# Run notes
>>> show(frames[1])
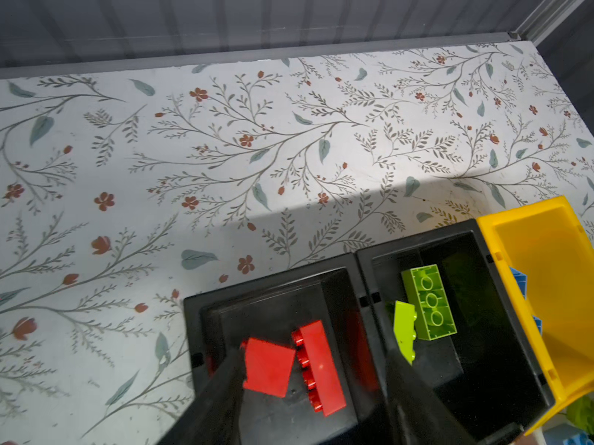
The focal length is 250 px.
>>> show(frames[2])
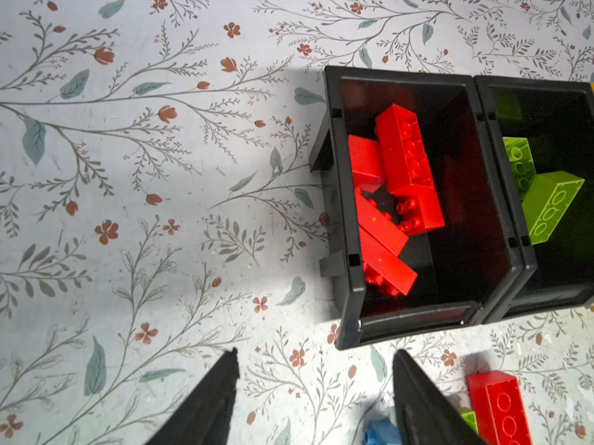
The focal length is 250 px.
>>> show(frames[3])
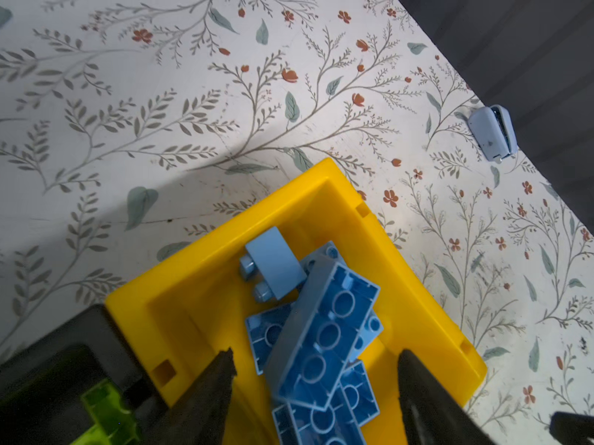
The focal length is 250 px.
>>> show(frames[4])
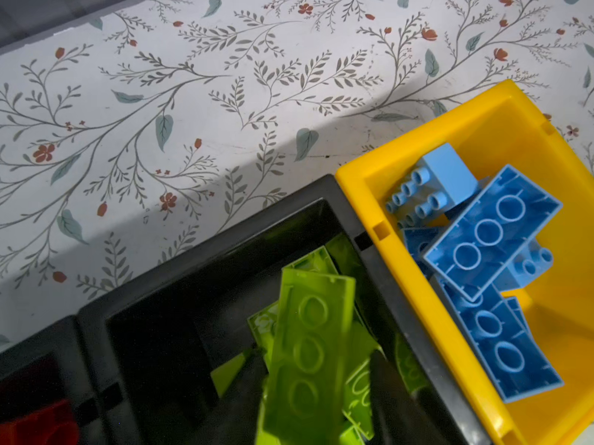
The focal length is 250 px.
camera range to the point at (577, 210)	11.8cm.
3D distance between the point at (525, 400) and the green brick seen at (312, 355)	13.5cm.
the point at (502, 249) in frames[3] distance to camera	25.2cm.
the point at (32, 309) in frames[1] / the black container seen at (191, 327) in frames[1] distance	15.9cm.
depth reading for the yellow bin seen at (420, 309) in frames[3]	12.6cm.
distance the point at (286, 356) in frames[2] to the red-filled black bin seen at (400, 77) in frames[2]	21.5cm.
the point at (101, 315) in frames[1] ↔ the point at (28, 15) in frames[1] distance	28.3cm.
